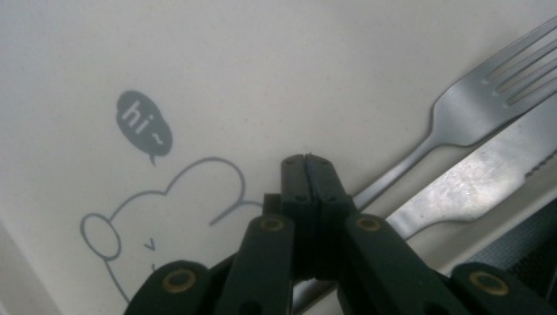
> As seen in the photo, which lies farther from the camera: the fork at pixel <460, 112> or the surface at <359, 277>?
The fork at pixel <460, 112>.
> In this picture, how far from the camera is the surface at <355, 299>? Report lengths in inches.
2.5 inches.
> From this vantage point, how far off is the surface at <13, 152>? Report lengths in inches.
4.9 inches.
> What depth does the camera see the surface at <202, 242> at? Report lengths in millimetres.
118 millimetres.
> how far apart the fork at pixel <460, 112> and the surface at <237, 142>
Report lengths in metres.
0.089 metres.
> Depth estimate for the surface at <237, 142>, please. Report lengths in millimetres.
118 millimetres.
